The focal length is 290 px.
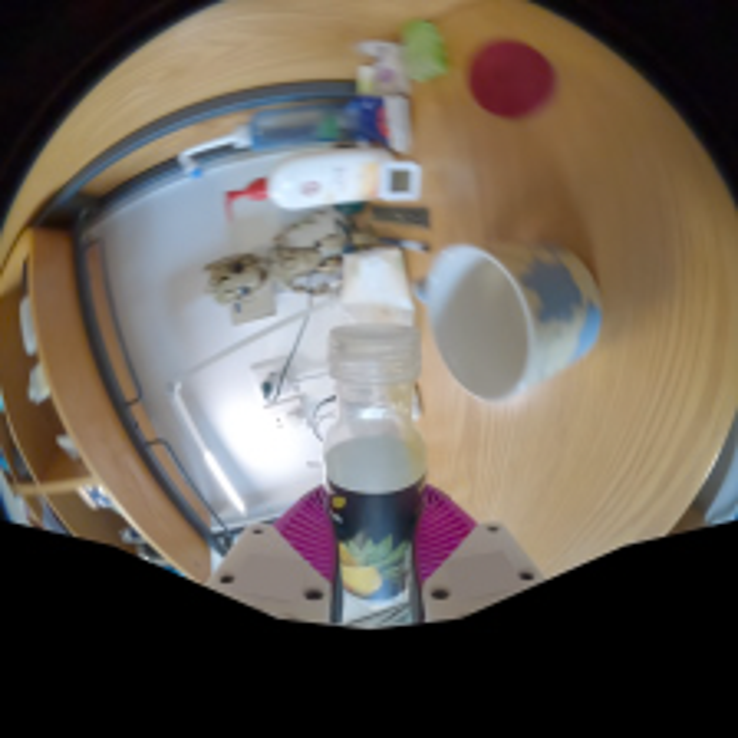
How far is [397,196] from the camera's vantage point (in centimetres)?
25.9

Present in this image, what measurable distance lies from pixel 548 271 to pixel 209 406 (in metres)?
0.617

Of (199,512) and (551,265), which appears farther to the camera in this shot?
(199,512)

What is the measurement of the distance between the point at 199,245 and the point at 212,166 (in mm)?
160

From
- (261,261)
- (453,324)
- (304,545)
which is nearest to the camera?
(304,545)

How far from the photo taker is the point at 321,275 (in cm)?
42.6

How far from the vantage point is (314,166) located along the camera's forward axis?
0.806ft

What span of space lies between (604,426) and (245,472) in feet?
2.310

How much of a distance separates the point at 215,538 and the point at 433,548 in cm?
69.0

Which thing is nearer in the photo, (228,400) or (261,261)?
(261,261)

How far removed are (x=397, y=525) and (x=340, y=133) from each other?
0.444 metres

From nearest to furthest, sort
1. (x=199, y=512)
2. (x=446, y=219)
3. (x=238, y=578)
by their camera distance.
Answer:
1. (x=238, y=578)
2. (x=446, y=219)
3. (x=199, y=512)

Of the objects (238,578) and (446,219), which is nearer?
(238,578)

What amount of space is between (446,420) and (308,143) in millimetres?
531

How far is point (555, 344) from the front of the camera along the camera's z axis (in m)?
0.113

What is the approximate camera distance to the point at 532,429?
0.725ft

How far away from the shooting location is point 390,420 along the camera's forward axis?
10.2 centimetres

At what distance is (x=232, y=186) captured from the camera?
40.7cm

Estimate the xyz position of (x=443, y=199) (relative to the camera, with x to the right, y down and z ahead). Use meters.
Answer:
(0.069, -0.160, 0.234)

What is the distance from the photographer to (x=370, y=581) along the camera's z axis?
0.117 m

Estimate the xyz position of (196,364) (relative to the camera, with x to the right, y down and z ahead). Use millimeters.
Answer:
(-351, -7, 502)

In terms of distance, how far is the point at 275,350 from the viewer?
55.2 centimetres

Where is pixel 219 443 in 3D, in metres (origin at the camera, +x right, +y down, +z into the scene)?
(-0.345, 0.172, 0.573)
